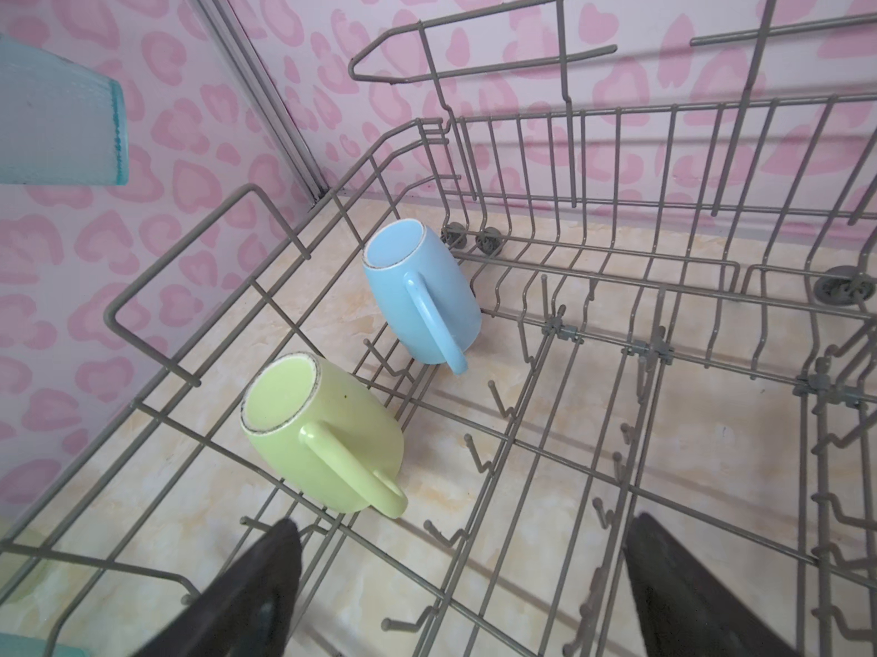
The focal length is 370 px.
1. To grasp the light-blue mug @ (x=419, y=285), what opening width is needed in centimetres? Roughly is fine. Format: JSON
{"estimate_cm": 7}
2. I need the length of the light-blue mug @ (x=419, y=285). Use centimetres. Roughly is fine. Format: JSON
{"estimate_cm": 13}
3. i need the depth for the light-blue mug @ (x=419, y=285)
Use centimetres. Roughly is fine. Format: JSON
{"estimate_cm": 28}
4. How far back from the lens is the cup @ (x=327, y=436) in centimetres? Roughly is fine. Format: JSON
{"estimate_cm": 22}
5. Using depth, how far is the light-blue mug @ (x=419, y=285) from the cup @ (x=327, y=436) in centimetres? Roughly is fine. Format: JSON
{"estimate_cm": 12}
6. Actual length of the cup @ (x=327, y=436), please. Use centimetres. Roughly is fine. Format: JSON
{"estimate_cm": 12}
